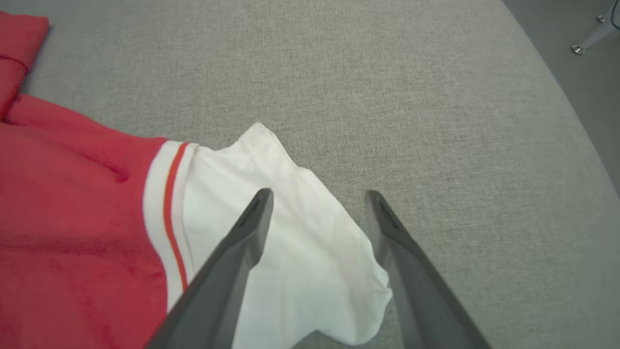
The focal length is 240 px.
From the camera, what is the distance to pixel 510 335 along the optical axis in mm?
121

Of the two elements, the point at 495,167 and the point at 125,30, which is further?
the point at 125,30

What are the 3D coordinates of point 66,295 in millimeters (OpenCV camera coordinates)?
(-134, 68, 125)

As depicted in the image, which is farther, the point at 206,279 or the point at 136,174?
the point at 136,174

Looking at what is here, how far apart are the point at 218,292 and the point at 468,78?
8.33 inches

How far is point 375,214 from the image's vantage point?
0.297 ft

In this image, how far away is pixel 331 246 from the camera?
0.130 meters

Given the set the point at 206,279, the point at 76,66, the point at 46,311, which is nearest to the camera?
the point at 206,279

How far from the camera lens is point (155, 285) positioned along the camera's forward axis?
0.414ft

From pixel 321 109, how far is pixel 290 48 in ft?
0.200

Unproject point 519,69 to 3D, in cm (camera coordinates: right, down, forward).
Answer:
(16.7, -8.2, 18.2)

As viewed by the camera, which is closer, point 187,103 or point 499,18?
point 187,103

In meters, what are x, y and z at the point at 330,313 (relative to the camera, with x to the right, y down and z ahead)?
(0.011, 0.071, 0.120)

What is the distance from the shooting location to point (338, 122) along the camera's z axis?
0.530 ft

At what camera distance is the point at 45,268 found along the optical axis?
0.424 ft

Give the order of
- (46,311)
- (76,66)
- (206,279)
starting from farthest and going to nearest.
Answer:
(76,66) > (46,311) > (206,279)

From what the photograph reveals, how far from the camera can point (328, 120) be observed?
0.531ft

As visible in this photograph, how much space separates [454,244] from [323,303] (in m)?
0.083

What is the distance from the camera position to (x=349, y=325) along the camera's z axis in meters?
0.120

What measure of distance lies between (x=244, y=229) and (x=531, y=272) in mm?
161

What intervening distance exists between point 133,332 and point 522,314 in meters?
0.208

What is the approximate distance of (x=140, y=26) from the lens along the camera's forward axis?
0.200 m

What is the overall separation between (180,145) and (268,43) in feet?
0.347
